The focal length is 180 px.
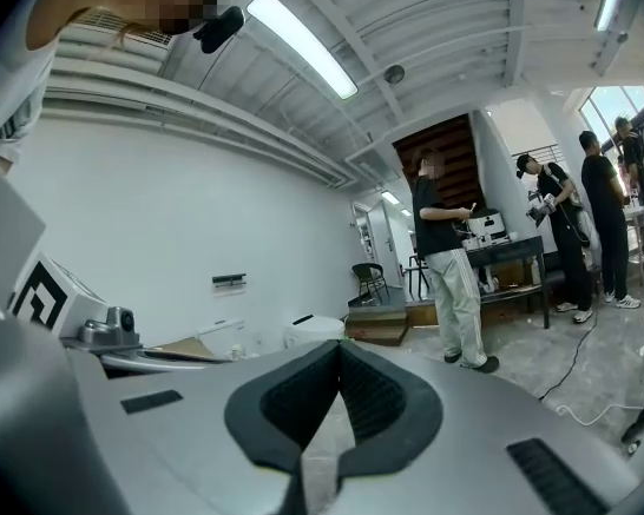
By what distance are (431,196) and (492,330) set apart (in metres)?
1.560

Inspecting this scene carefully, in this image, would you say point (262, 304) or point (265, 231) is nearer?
point (262, 304)

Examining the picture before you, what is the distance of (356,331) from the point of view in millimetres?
2196

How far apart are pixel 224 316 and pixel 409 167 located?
136.27 inches

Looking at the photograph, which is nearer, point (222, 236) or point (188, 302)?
point (188, 302)

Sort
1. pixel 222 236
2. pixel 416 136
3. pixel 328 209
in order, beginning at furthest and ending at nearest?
1. pixel 328 209
2. pixel 416 136
3. pixel 222 236

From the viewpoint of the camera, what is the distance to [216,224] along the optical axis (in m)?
1.577

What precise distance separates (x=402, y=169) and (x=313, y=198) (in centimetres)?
184.6

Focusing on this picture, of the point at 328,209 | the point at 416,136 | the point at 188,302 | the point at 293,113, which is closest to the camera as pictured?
the point at 188,302

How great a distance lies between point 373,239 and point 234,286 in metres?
3.393

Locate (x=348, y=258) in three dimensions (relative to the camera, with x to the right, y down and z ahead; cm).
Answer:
(48.9, 2.4, 326.2)

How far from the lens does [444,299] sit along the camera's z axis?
1189 millimetres

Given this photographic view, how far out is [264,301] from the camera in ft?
5.914

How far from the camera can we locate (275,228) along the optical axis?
2120 mm

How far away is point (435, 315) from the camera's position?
1.895 m

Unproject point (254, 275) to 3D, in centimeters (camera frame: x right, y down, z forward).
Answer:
(-69.5, 18.2, 178.5)

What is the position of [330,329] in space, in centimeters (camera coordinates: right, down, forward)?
(7.5, 66.5, 158.5)

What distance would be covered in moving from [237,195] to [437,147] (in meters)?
3.007

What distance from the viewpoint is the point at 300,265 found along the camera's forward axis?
7.529ft

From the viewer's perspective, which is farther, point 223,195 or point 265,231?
point 265,231

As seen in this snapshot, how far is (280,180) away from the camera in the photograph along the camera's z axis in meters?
2.328

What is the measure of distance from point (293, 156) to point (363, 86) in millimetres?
1308

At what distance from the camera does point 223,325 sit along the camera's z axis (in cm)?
122.5
